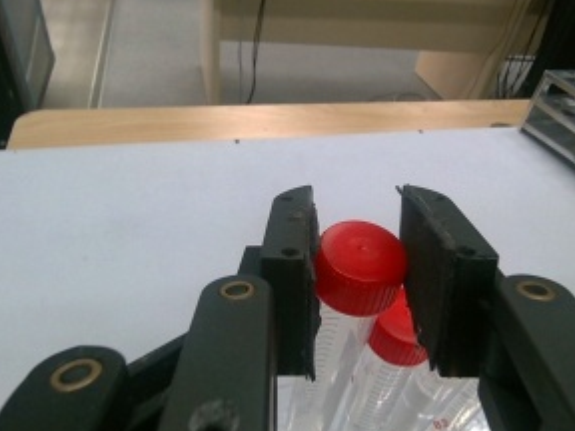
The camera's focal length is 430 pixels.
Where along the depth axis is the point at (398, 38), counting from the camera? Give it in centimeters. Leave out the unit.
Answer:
161.8
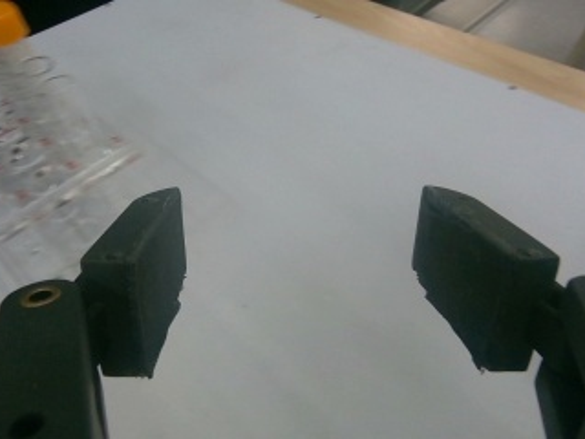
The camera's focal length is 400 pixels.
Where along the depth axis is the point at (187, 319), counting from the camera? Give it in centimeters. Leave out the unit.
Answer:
20.6
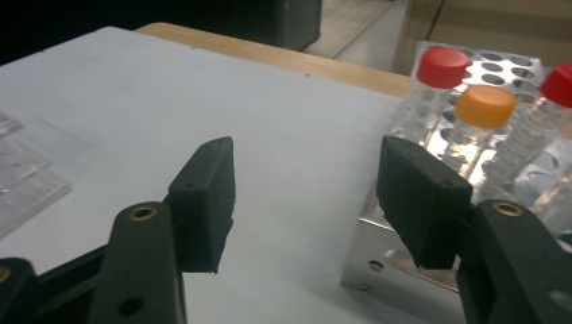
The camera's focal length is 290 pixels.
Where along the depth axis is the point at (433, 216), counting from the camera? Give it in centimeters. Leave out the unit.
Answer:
7.5
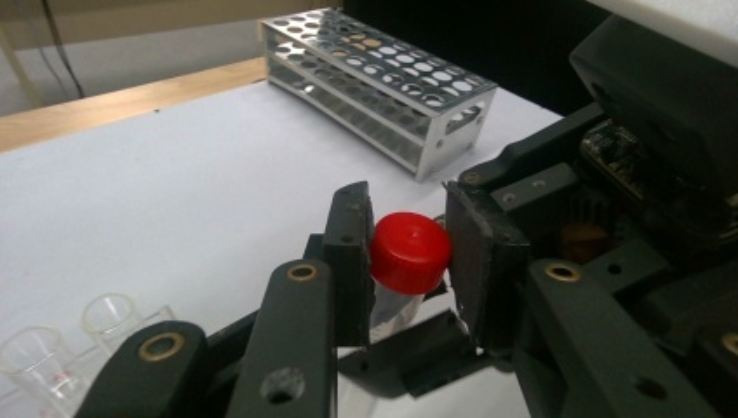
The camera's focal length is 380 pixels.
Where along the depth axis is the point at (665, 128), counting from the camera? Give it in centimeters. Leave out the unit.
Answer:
8.9
